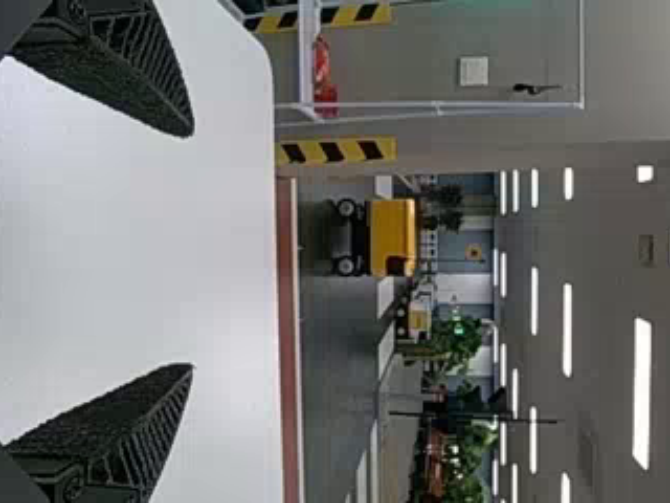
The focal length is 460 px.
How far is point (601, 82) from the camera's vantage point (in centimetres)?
189.2

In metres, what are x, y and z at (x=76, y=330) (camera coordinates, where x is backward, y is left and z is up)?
(-0.308, 0.167, -0.051)

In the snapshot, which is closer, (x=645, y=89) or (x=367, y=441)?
(x=645, y=89)

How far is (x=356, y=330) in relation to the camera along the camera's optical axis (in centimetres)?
503.0

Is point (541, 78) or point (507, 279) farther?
point (507, 279)

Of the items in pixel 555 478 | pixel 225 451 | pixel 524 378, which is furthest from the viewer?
pixel 524 378

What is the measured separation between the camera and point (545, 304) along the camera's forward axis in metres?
6.69

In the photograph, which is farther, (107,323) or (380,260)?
(380,260)

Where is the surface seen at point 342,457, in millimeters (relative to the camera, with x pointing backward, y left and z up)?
(-4208, -76, -1913)

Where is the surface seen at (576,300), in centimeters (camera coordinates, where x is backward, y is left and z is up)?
(-572.0, -319.2, -65.0)

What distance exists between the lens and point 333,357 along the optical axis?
407.5 centimetres

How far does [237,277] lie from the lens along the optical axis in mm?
532

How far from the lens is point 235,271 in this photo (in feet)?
1.72

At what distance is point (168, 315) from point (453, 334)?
26.637 feet

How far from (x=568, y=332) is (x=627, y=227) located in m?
2.37

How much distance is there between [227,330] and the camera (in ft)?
1.66

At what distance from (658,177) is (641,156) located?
5.349 feet

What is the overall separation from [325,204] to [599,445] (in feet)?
13.24

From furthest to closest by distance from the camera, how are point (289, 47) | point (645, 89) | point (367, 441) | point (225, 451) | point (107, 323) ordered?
point (367, 441)
point (289, 47)
point (645, 89)
point (225, 451)
point (107, 323)

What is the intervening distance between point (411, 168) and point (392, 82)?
64.0 cm

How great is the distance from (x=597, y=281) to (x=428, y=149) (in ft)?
12.85

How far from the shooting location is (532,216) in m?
7.15

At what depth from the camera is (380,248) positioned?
4.24 m
